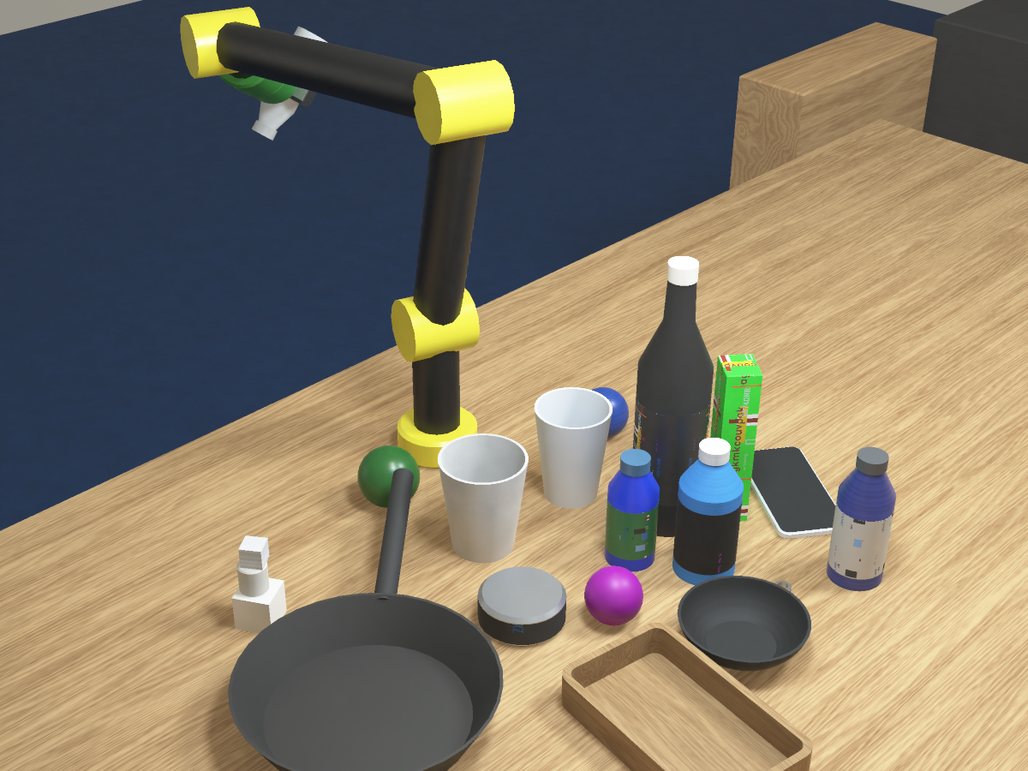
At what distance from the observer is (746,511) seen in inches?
62.39

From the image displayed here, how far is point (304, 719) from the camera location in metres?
1.329

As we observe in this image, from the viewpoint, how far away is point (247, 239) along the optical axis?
13.758 ft

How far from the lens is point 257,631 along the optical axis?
1432 mm

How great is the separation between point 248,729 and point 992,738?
2.134 ft

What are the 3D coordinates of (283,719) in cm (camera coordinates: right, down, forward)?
(-20.5, 29.6, 132.9)

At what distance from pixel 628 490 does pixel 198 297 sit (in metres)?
2.618

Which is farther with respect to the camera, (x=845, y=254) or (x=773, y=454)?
(x=845, y=254)

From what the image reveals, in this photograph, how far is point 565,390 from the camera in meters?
1.609

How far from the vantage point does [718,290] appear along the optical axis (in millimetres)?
2040

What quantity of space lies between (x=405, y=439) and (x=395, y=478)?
0.458 ft

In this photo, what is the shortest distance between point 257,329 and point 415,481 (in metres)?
2.250

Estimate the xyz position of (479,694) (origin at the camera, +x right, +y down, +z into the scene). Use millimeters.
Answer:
(-31, 277, 1341)

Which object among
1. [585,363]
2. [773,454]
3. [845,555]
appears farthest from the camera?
[585,363]

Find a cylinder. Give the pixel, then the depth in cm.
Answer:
(253, 581), 140.8 cm

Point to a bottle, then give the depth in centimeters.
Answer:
[862, 523], 145.1 centimeters

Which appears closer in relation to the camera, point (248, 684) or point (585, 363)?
point (248, 684)

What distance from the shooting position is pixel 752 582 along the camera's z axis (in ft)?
4.766

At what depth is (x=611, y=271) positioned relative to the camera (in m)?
2.086
